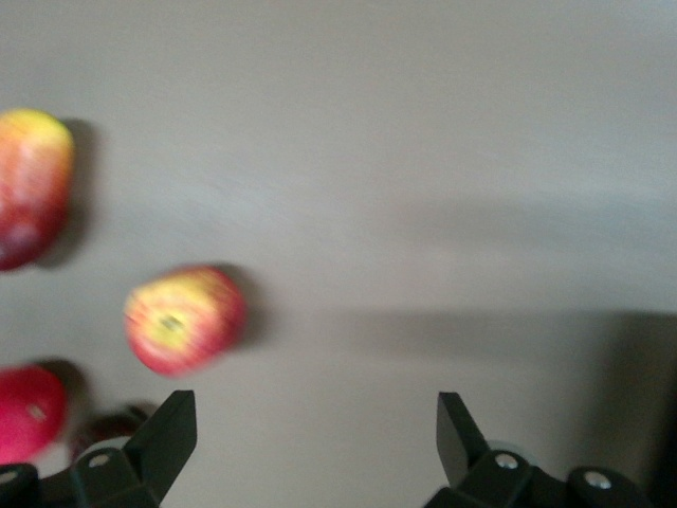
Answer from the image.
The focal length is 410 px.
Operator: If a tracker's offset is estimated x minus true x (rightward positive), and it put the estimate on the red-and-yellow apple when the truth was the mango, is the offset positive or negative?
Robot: positive
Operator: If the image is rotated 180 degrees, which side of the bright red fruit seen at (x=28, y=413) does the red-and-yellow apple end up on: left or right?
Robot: left
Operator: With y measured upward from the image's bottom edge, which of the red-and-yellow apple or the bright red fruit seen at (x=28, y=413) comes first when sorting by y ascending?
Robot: the bright red fruit
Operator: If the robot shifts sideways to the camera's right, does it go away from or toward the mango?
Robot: away from
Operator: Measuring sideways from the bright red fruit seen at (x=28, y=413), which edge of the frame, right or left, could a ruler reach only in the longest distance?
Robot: right
